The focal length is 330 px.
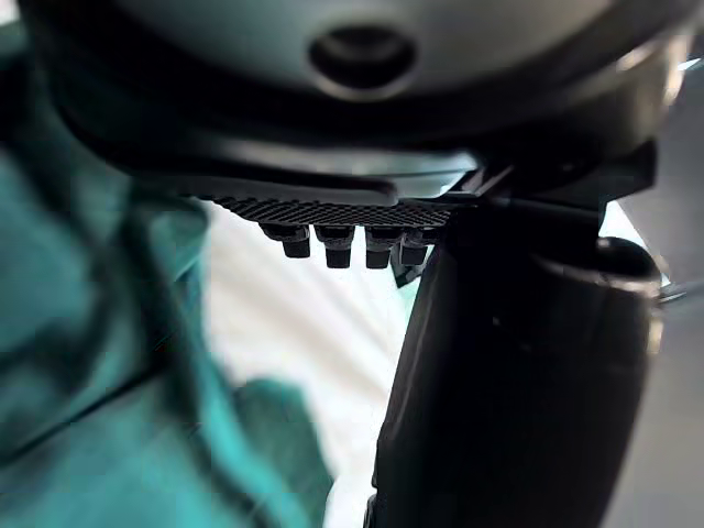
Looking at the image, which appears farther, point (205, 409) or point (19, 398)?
point (205, 409)

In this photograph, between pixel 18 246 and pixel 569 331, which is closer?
pixel 569 331

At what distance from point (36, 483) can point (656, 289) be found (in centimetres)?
14.9

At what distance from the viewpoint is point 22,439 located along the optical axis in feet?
0.294

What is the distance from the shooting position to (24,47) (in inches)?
5.58

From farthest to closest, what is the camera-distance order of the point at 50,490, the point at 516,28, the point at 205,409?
the point at 205,409, the point at 50,490, the point at 516,28

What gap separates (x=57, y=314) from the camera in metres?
0.115

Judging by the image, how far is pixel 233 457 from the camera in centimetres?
16.7

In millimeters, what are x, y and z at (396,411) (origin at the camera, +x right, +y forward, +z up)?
(7, 72, -29)

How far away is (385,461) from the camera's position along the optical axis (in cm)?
6.9

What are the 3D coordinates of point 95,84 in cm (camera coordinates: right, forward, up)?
(-3.8, 4.5, 2.8)

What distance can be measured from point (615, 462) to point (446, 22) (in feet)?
0.202

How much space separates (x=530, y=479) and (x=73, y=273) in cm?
16.5

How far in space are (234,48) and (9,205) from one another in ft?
0.470

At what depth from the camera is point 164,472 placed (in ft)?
0.411

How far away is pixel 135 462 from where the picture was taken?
117 millimetres

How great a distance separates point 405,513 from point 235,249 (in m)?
0.253

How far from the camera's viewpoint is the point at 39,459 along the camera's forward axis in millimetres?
91

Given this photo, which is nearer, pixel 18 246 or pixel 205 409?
pixel 18 246

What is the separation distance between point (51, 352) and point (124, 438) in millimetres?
38

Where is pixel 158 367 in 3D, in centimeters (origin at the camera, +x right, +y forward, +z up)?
(-9.0, 14.2, -3.7)

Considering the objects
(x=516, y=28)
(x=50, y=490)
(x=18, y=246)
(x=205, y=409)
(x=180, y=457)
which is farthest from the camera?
(x=205, y=409)

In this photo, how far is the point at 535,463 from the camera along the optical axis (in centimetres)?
4.7
